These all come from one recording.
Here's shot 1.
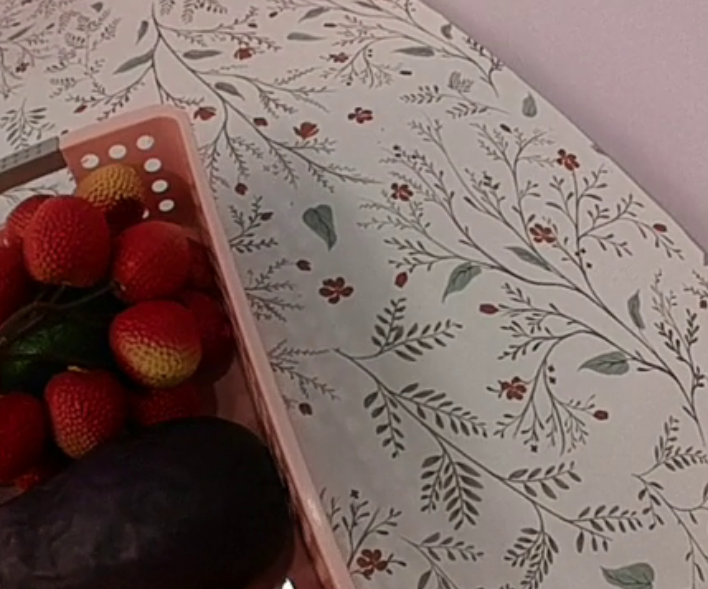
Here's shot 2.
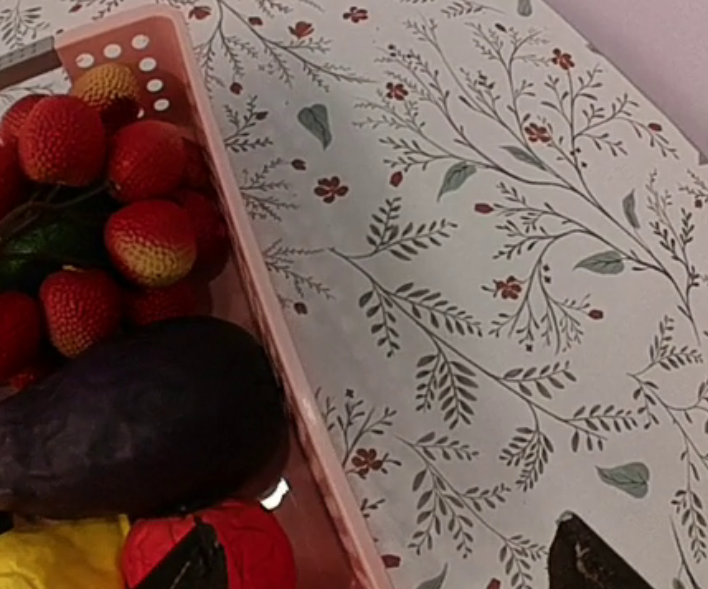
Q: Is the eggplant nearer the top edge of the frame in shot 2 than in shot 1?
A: yes
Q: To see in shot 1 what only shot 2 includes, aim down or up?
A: down
